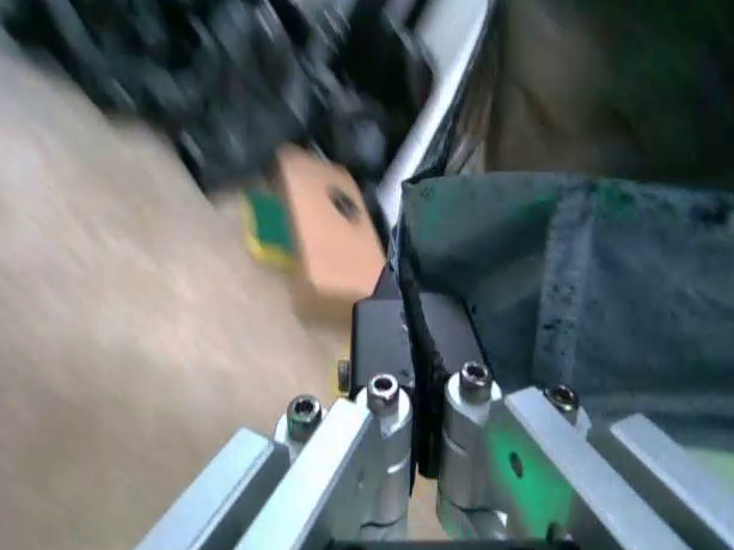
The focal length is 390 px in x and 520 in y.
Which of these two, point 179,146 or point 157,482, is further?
point 179,146

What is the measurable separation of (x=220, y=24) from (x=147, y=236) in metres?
0.29

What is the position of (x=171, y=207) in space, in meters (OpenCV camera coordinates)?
(-0.286, -0.074, 0.560)

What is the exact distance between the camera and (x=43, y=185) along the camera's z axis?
0.46 m

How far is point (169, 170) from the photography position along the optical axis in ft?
1.95

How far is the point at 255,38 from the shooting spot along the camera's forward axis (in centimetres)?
66.0

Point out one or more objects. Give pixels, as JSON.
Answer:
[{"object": "film", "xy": [579, 279]}]

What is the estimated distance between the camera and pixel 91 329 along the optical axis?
40.4 centimetres

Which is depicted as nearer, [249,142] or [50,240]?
[50,240]

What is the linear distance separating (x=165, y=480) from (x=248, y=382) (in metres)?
0.13

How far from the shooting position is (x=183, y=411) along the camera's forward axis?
41.7 centimetres

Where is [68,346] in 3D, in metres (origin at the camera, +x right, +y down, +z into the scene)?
(-0.302, 0.054, 0.383)

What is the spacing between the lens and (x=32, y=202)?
44.0cm

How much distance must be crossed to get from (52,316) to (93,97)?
31.3 cm

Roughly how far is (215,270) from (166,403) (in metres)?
0.17

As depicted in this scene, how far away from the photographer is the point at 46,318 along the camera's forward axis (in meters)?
0.38

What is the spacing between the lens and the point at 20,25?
555 millimetres

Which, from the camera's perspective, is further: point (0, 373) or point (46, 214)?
point (46, 214)
